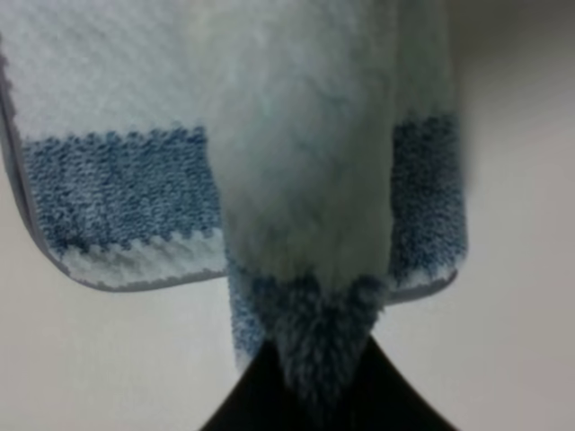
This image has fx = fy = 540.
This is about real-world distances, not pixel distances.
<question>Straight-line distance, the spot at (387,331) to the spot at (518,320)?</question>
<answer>Roughly 5.1 cm in a straight line.</answer>
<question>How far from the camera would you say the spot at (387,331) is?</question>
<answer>Approximately 22.3 cm.</answer>
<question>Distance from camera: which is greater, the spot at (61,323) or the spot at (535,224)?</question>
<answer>The spot at (61,323) is more distant.</answer>
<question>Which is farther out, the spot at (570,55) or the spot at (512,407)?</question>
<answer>The spot at (512,407) is more distant.</answer>
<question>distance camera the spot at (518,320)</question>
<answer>Its depth is about 21.6 cm.</answer>
